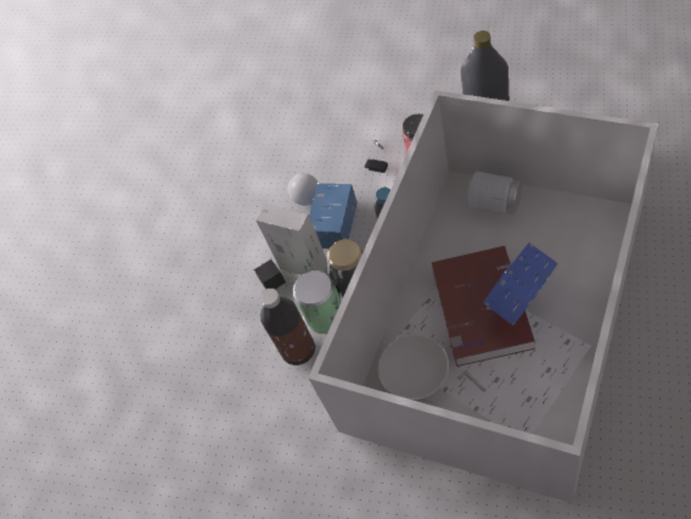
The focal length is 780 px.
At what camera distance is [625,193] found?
4.727ft

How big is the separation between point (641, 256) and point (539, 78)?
1.649 feet

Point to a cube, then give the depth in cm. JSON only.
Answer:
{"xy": [269, 275], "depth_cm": 149.2}

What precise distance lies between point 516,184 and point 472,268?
18.7cm

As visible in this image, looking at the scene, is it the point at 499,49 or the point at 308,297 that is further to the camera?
the point at 499,49

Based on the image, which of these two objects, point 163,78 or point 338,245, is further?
point 163,78

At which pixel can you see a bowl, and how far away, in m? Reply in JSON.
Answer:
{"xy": [413, 367], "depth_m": 1.363}

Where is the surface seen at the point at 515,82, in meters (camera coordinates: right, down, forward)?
(0.376, -0.392, 1.697)

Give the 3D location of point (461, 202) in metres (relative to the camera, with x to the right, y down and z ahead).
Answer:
(0.233, -0.113, 1.542)

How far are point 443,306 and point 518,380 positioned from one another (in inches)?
7.36

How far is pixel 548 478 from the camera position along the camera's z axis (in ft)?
3.71

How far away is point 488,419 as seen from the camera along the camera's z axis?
128.7cm

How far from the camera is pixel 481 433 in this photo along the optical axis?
1076mm

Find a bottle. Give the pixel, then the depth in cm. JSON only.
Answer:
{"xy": [286, 328], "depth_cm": 131.1}

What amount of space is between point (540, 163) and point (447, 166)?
199mm

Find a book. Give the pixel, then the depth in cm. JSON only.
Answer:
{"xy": [467, 310], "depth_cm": 137.3}

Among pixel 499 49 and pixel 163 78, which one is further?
pixel 163 78

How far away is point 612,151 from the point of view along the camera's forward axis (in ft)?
4.47

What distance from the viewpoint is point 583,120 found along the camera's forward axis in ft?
4.35

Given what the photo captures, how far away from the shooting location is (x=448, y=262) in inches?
56.51

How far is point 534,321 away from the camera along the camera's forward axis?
53.86 inches
